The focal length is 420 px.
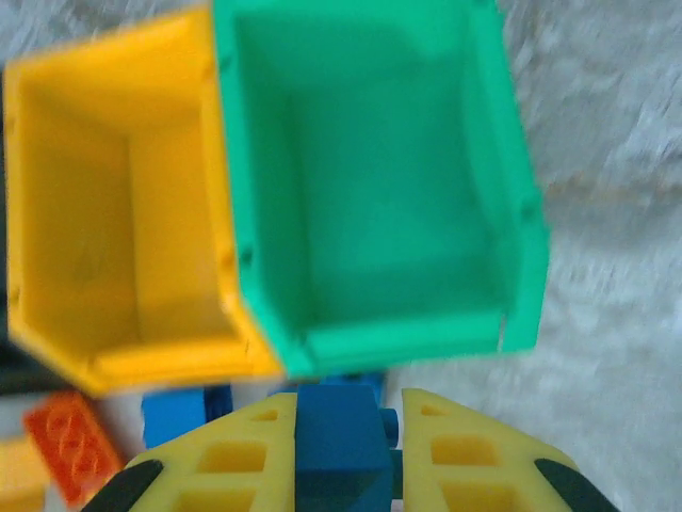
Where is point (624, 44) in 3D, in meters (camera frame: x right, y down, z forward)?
(0.153, -0.114, 0.222)

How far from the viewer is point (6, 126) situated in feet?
0.693

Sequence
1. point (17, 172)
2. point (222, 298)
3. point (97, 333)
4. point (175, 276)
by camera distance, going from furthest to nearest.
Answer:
point (175, 276), point (97, 333), point (17, 172), point (222, 298)

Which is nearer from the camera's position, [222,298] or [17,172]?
[222,298]

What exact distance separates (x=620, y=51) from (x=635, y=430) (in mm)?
198

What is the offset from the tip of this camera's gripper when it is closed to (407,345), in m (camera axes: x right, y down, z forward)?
(0.030, 0.006, 0.102)

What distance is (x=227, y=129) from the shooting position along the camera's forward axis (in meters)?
0.182

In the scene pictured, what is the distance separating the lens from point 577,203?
22.1cm

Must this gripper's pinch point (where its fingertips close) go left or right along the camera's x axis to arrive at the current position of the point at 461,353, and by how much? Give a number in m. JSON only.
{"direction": "right", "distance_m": 0.055}

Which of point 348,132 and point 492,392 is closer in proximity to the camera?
point 492,392

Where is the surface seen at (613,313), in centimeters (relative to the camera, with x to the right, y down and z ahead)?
(13.9, 2.9, 21.2)

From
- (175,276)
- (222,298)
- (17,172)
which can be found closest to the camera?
(222,298)

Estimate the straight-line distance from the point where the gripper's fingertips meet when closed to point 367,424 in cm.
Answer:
1.2

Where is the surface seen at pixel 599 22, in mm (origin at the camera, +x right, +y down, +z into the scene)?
(141, -128, 226)

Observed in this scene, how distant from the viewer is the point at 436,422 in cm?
7.5

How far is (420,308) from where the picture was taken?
0.229 metres

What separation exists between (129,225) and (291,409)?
0.773 ft

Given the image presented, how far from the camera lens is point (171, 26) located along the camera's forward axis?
19.5 cm

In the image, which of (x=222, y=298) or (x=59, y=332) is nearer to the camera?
(x=222, y=298)

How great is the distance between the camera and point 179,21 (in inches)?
7.63

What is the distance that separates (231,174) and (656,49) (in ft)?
0.755

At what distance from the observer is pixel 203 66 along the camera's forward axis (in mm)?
189

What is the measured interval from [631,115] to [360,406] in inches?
8.88

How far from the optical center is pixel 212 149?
18.4 centimetres

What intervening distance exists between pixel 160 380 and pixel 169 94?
6.46 inches

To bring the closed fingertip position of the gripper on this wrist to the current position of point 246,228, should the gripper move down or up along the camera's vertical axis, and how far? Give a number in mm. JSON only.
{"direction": "up", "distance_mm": 47}

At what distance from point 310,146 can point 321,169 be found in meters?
0.016
